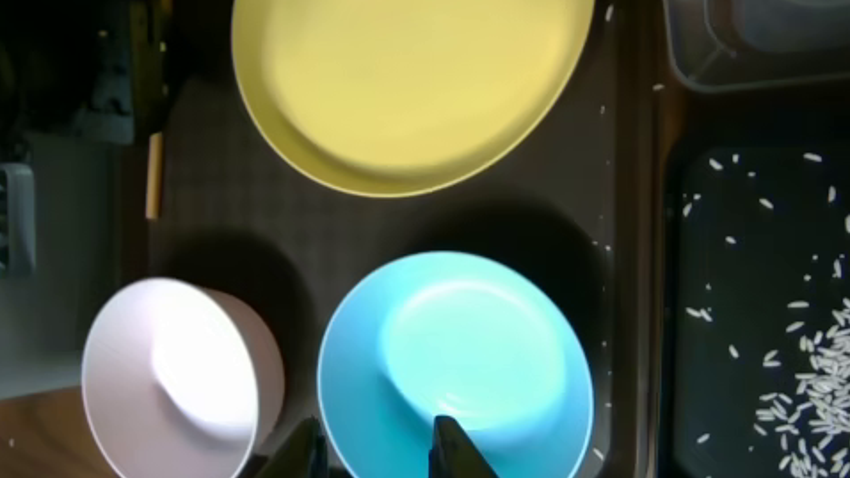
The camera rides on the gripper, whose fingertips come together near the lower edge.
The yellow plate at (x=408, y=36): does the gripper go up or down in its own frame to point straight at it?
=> up
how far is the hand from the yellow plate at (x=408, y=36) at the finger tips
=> about 24.9cm
